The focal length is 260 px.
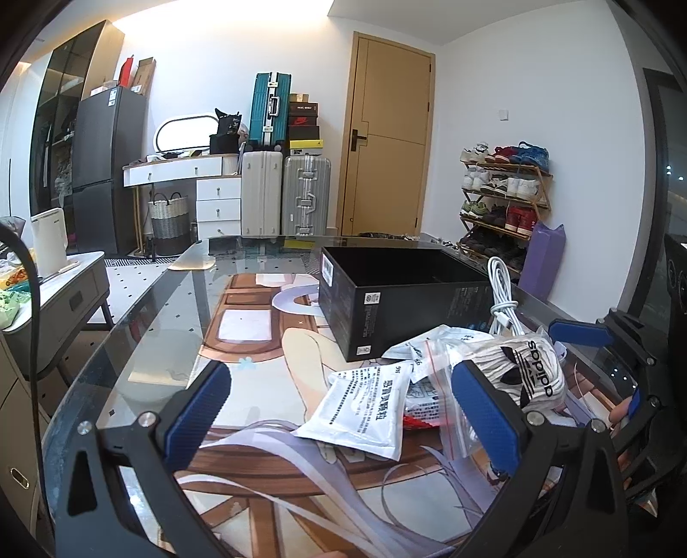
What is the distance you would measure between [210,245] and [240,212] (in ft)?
4.555

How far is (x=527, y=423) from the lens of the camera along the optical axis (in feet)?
0.201

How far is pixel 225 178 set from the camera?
1666 millimetres

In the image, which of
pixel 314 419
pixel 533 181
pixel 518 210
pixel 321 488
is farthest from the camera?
pixel 518 210

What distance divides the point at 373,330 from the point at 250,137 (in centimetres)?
191.0

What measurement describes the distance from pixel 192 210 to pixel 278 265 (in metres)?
1.840

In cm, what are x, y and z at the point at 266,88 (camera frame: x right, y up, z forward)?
(-54.8, 142.9, 146.6)

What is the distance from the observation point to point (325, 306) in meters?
0.295

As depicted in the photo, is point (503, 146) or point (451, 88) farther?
point (451, 88)

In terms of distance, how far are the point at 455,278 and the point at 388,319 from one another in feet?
0.495

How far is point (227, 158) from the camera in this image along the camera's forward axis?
161.2 cm

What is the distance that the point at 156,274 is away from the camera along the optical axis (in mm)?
1406

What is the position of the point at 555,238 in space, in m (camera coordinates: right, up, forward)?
(1.195, 0.265, 1.102)

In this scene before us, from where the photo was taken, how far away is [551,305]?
1273mm

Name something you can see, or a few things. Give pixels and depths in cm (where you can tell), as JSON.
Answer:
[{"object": "small loose packets", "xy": [422, 395], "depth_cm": 16.7}, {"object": "white sachet", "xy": [364, 412], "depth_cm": 15.7}, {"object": "glass table", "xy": [141, 326]}]

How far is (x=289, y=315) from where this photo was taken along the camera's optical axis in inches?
11.69

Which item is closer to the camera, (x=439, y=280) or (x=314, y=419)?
(x=314, y=419)

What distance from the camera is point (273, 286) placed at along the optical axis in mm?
368
